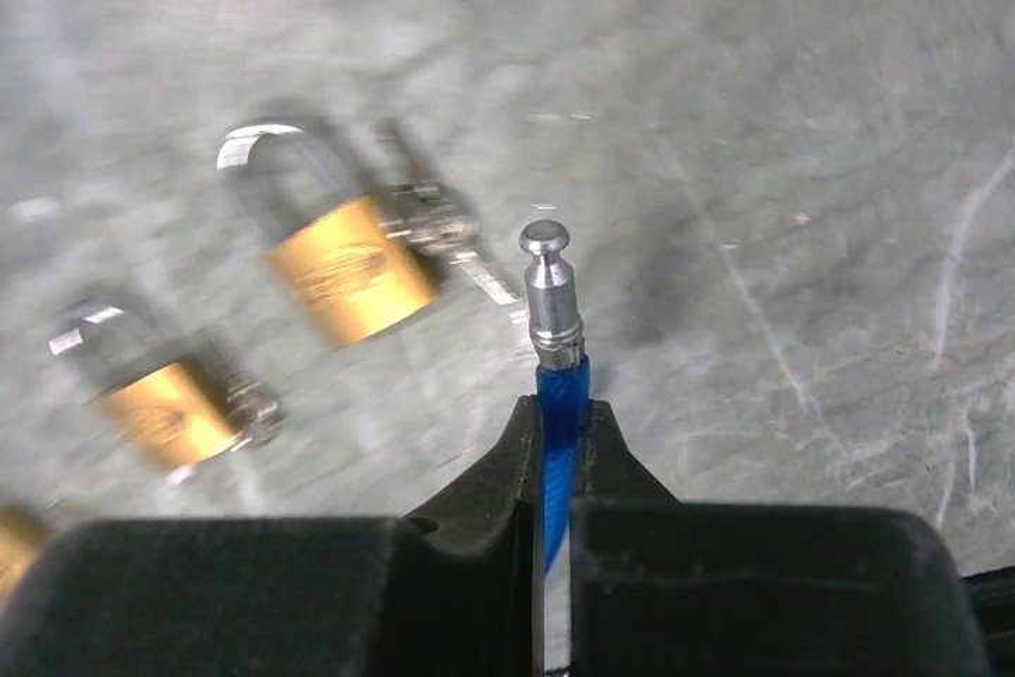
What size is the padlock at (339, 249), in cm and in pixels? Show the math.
Actual size ≈ 5.8 cm
Endpoints: (271, 123), (382, 329)
Size in the image = √((382 − 271)² + (329 − 123)²) = 234 px
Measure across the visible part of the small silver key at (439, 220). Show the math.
Actual size ≈ 1.7 cm
Endpoints: (411, 245), (463, 200)
Size in the image = √((463 − 411)² + (245 − 200)²) = 69 px
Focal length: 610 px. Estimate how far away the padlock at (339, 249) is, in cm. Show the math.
Depth = focal length × actual size / size in the image = 610 × 5.8 / 234 = 15.1 cm
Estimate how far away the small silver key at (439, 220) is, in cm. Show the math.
Depth = focal length × actual size / size in the image = 610 × 1.7 / 69 = 15.0 cm
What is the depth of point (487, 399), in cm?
18.3
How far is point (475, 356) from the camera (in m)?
0.176
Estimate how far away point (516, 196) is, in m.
0.153
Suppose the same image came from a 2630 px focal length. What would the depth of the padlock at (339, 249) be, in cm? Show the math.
Depth = focal length × actual size / size in the image = 2630 × 5.8 / 234 = 65.2 cm
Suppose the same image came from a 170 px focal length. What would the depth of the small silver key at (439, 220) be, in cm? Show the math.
Depth = focal length × actual size / size in the image = 170 × 1.7 / 69 = 4.2 cm
